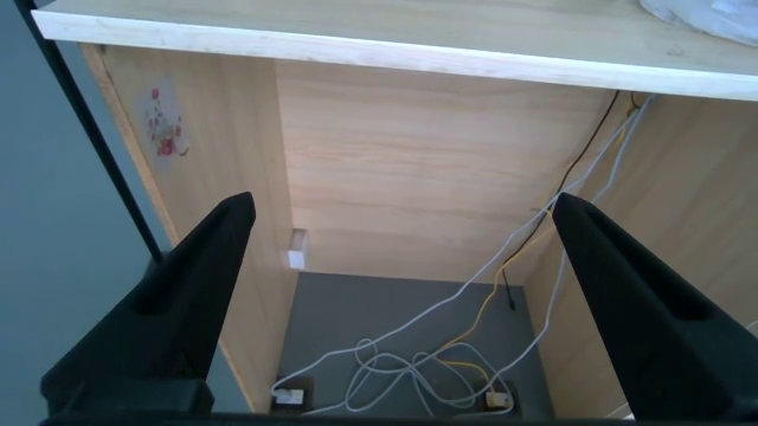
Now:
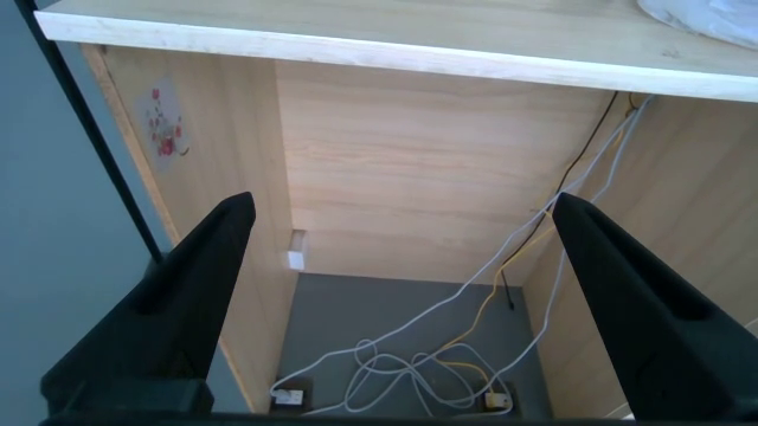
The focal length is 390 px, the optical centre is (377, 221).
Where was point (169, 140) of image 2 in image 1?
[169, 140]
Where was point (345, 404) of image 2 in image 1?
[345, 403]
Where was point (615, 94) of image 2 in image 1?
[616, 93]
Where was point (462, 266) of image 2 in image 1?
[463, 266]
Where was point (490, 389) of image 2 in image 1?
[491, 389]
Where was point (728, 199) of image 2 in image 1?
[731, 199]
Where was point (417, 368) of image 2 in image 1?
[418, 367]
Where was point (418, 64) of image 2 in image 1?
[420, 64]
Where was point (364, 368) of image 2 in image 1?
[364, 368]
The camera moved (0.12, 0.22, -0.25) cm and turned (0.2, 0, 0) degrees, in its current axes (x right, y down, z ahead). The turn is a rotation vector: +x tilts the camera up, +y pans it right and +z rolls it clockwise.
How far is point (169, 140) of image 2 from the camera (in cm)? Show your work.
In image 1: (169, 140)
Lens distortion: small
Without the rotation = (169, 140) rotated by (-0.2, 0, 0) degrees = (169, 141)
Shift in y = 141 − 140 = 1 px, too small to triangulate
Depth by eye ≈ 41.9 cm
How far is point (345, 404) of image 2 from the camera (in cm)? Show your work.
In image 1: (345, 403)
Lens distortion: small
Without the rotation = (345, 403) rotated by (-0.2, 0, 0) degrees = (345, 405)
Shift in y = 405 − 404 = 1 px, too small to triangulate
Depth by eye ≈ 101.2 cm
